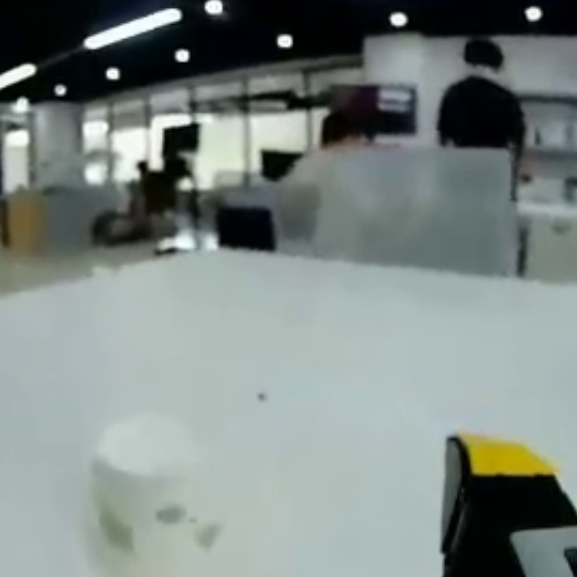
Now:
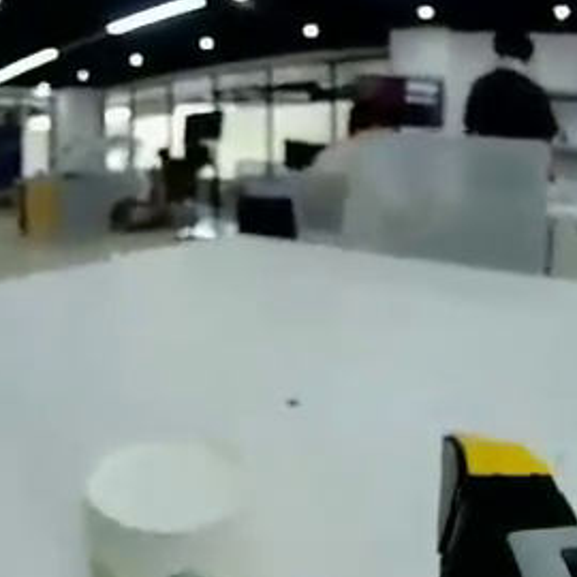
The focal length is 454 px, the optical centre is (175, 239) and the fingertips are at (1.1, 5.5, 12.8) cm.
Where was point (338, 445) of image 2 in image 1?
[312, 437]
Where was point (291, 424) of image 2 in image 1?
[269, 420]
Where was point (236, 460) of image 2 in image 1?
[219, 454]
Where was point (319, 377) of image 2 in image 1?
[294, 378]
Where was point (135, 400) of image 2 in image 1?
[127, 401]
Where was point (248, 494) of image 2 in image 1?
[233, 478]
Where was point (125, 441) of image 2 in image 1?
[113, 438]
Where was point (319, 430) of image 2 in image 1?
[295, 425]
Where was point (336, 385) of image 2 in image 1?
[310, 386]
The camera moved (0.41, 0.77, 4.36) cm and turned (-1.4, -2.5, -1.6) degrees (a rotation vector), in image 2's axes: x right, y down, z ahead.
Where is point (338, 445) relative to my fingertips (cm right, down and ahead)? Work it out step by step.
Match in image 1: (312, 437)
Lens distortion: too large to triangulate
Depth by eye ≈ 26.0 cm
Right of the camera ≈ 10.6 cm
Down from the camera ≈ 13.4 cm
Offset = (right, down, depth) - fingertips = (10.6, 13.4, 26.0) - (1.1, 5.5, 12.8) = (9.5, 7.9, 13.2) cm
Is that point where the fingertips would close? no
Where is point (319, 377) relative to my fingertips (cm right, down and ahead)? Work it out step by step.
Match in image 1: (294, 378)
Lens distortion: too large to triangulate
Depth by eye ≈ 36.1 cm
Right of the camera ≈ 12.3 cm
Down from the camera ≈ 11.8 cm
Offset = (right, down, depth) - fingertips = (12.3, 11.8, 36.1) - (1.1, 5.5, 12.8) = (11.2, 6.3, 23.3) cm
Is that point where the fingertips would close? no
